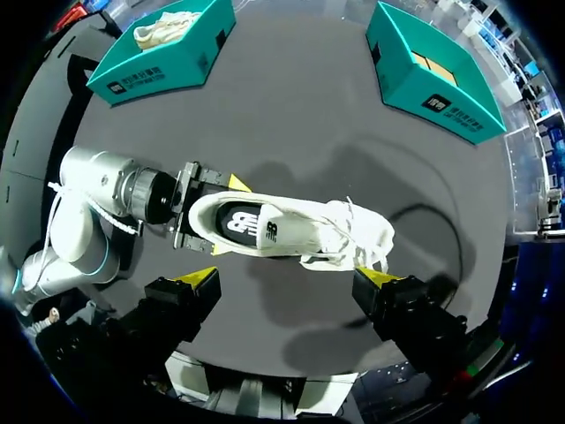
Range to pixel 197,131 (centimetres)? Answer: 32.0cm
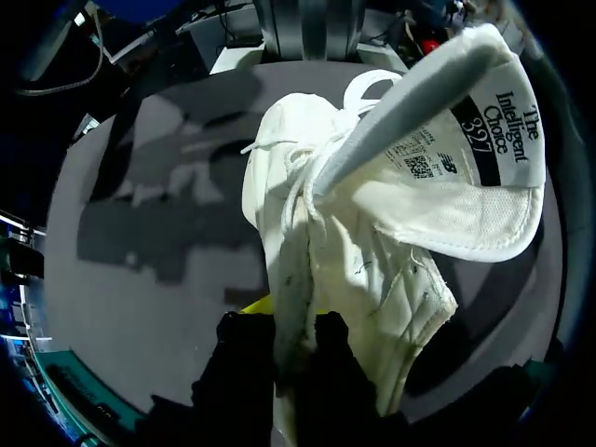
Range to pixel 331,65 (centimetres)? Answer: 24.5cm
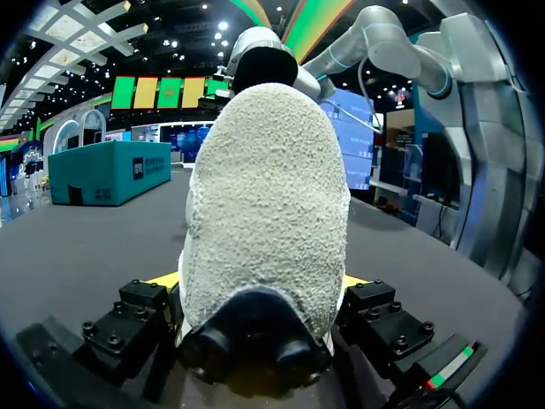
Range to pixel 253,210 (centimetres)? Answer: 6.1cm
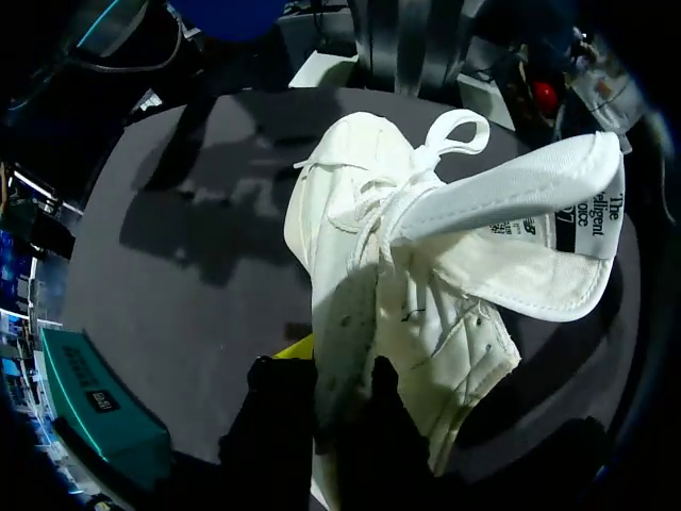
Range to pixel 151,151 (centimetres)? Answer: 34.6cm
